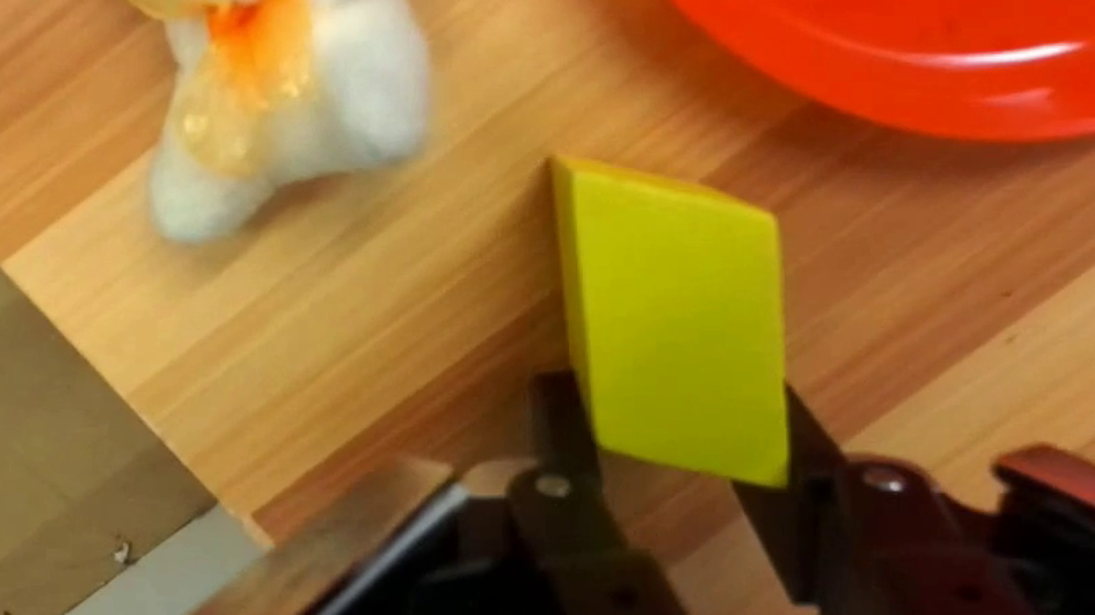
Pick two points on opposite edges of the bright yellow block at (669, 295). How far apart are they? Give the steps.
Physical span ~ 4.2 cm
Endpoints: (664, 180), (677, 468)
Span in the image = sqrt((677 - 664)**2 + (468 - 180)**2) = 288 px
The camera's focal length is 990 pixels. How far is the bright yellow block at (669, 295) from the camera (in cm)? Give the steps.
Distance from the camera = focal length * physical span / span in the image = 990 * 4.2 / 288 = 14.4 cm
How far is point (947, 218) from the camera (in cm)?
17.9
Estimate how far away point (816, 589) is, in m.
0.138
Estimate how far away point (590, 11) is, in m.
0.160
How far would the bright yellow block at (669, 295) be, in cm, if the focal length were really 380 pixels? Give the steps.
Distance from the camera = focal length * physical span / span in the image = 380 * 4.2 / 288 = 5.5 cm
